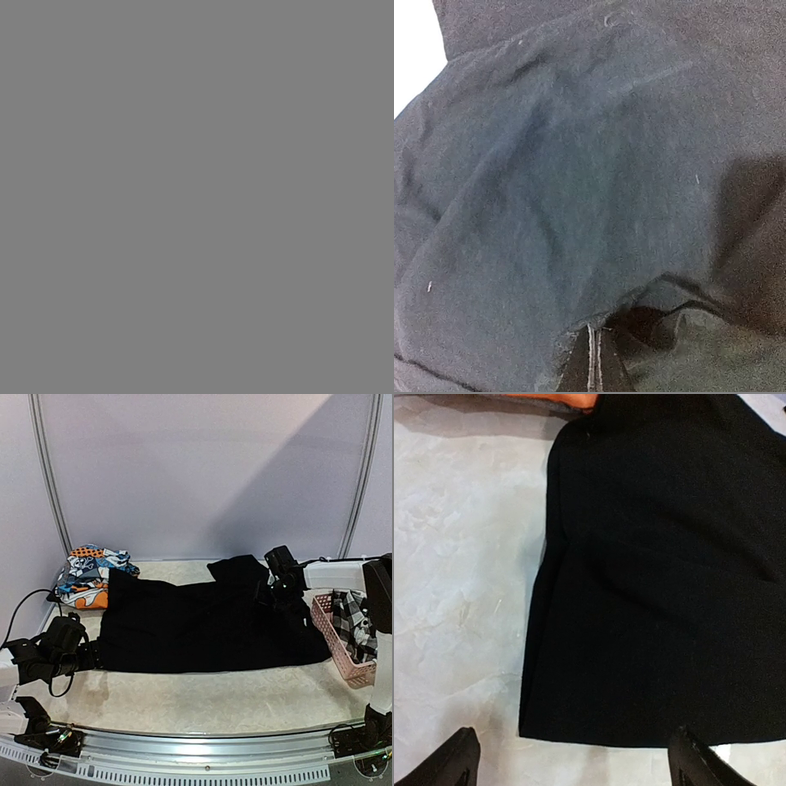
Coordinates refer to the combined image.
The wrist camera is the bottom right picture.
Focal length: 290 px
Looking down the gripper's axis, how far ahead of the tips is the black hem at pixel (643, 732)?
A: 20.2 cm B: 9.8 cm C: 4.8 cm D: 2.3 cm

C

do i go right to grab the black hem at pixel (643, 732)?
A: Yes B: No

A

